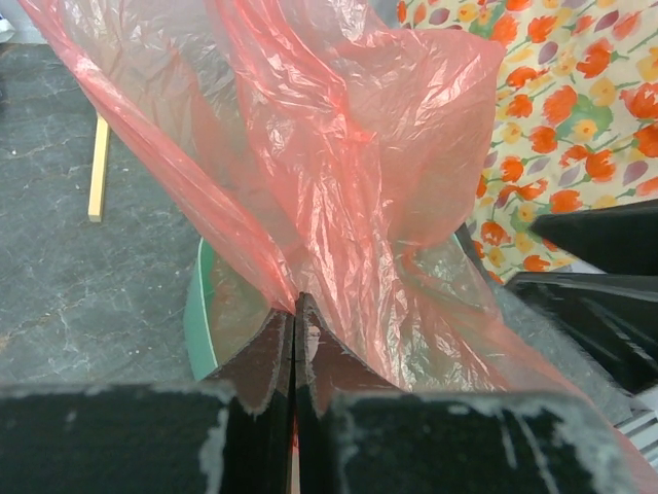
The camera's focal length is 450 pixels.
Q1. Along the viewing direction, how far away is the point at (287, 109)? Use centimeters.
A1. About 15.1 cm

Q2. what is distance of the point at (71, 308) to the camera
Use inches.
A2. About 18.4 in

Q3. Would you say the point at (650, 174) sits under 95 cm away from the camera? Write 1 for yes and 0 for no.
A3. 1

